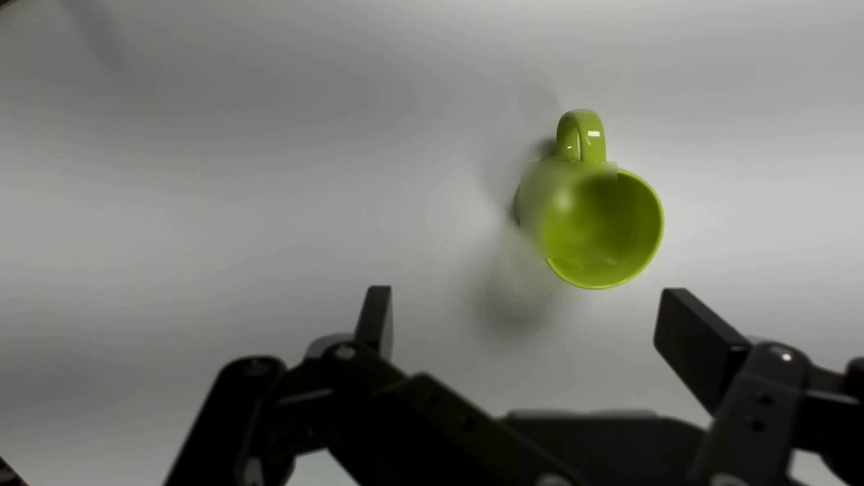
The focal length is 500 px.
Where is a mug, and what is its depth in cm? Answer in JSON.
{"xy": [589, 210], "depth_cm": 42.4}
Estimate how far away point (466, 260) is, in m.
0.441
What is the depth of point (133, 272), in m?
0.433
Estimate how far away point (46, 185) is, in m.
0.406
